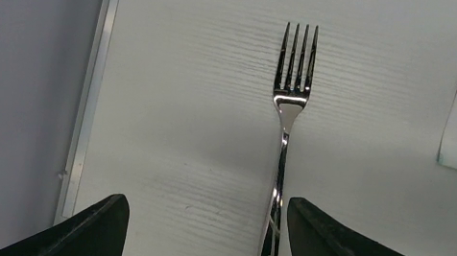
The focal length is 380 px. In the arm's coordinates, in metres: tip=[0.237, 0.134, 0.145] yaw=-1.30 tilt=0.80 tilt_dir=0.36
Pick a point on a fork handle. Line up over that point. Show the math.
Fork handle: pixel (270, 237)
Where the gripper would land: (230, 169)
Gap right in the picture ~ 0.030 m
Gap up in the picture ~ -0.051 m
Picture right, in the arm's axes = (cos(yaw), sin(yaw)) = (cos(-1.30), sin(-1.30)) = (0.267, -0.964)
Picture up, in the arm's axes = (-sin(yaw), cos(yaw)) = (0.964, 0.267)
Move = gap right * picture right + gap up * picture up = 0.030 * (0.267, -0.964) + (-0.051) * (0.964, 0.267) = (-0.041, -0.043) m
New position = tip + move = (0.237, 0.134) + (-0.041, -0.043) = (0.196, 0.091) m
Distance to move = sqrt((-0.041)**2 + (-0.043)**2) = 0.059 m
Lined up to begin with (within 0.02 m)? 0.059 >= 0.02, so no
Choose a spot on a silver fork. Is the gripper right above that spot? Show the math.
Silver fork: pixel (292, 97)
Where the gripper would land: (230, 169)
Gap right in the picture ~ 0.045 m
Gap up in the picture ~ 0.053 m
Picture right, in the arm's axes = (cos(yaw), sin(yaw)) = (cos(-1.30), sin(-1.30)) = (0.267, -0.964)
Picture up, in the arm's axes = (-sin(yaw), cos(yaw)) = (0.964, 0.267)
Move = gap right * picture right + gap up * picture up = 0.045 * (0.267, -0.964) + 0.053 * (0.964, 0.267) = (0.063, -0.029) m
New position = tip + move = (0.237, 0.134) + (0.063, -0.029) = (0.300, 0.105) m
Distance to move = sqrt(0.063**2 + (-0.029)**2) = 0.069 m
Lined up (within 0.02 m)? 0.069 >= 0.02, so no
